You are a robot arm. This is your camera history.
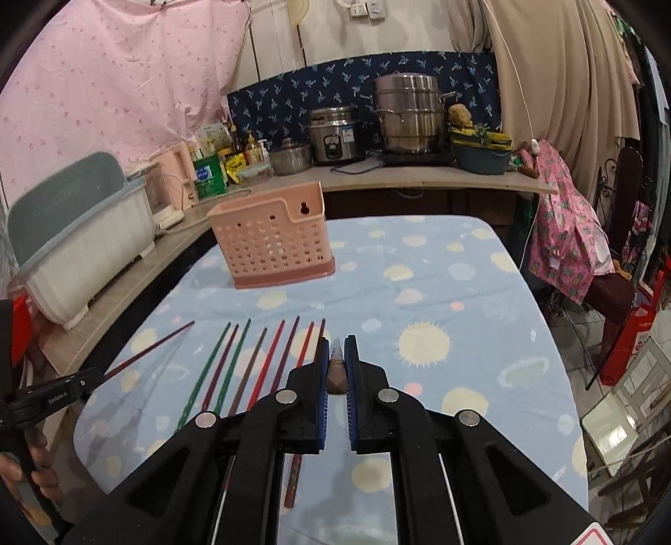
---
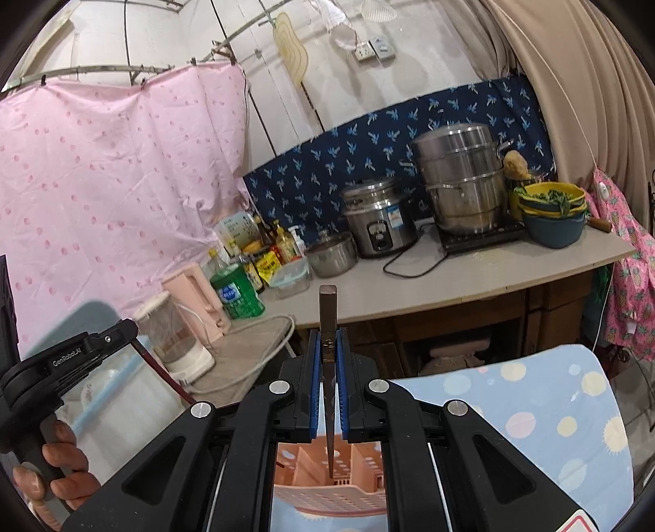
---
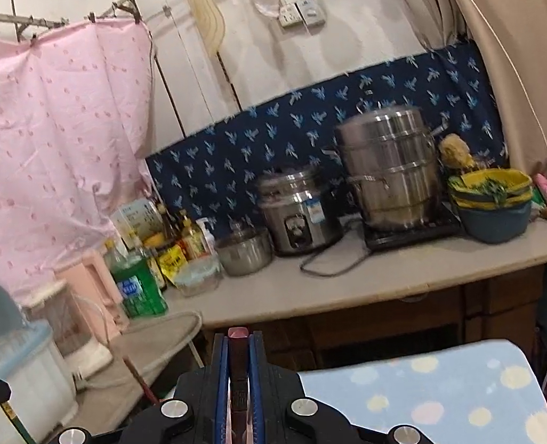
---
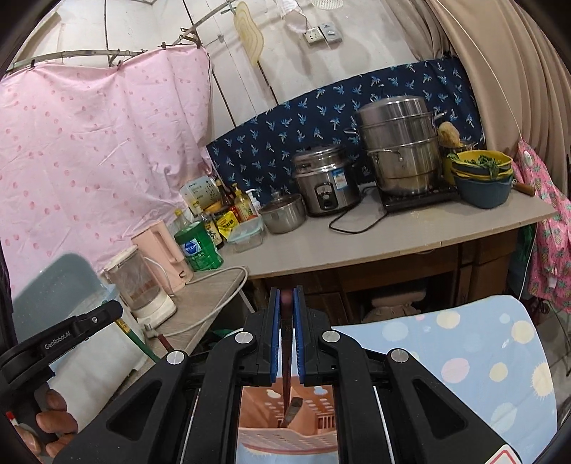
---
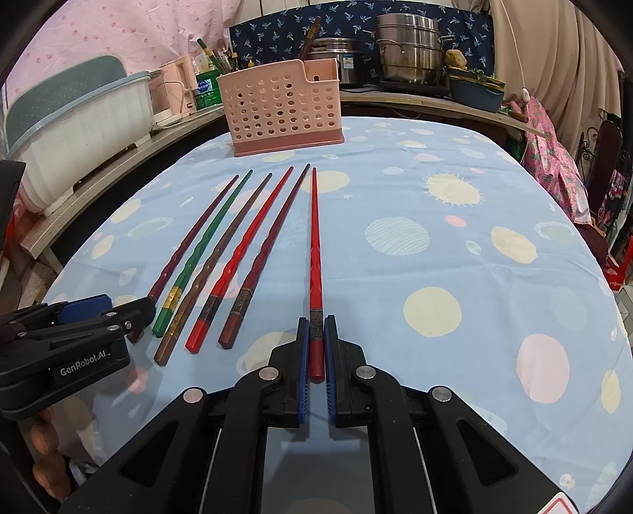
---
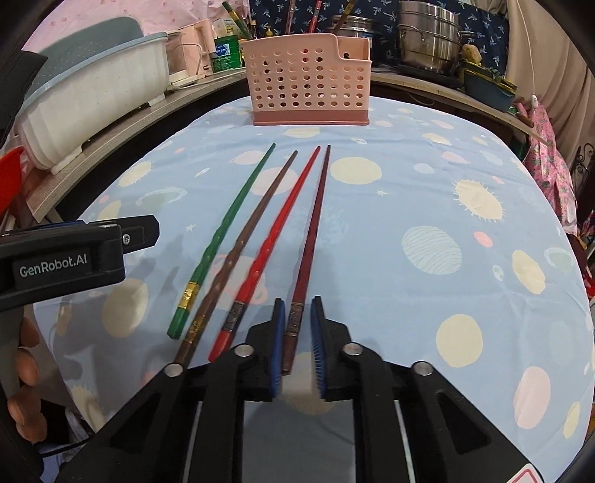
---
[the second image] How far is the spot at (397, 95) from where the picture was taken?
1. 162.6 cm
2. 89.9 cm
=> 2.
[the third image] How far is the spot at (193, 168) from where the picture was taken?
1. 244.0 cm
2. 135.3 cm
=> 2.
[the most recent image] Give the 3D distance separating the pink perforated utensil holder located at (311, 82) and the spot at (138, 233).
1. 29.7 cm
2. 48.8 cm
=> 1.
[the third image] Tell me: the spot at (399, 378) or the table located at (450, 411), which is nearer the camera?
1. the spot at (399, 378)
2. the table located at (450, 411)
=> 2.
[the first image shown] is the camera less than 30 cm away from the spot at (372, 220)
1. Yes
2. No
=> 2.
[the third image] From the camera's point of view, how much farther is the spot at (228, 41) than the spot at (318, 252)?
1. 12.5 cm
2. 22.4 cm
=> 2.
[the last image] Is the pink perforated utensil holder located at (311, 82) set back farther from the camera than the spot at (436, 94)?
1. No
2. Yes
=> 1.
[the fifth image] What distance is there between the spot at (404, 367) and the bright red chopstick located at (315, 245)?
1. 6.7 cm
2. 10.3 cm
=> 2.
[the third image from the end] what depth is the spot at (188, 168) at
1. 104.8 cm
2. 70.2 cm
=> 1.
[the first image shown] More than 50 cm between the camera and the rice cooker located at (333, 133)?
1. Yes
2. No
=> 1.
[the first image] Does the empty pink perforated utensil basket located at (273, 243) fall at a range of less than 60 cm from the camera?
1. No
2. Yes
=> 2.
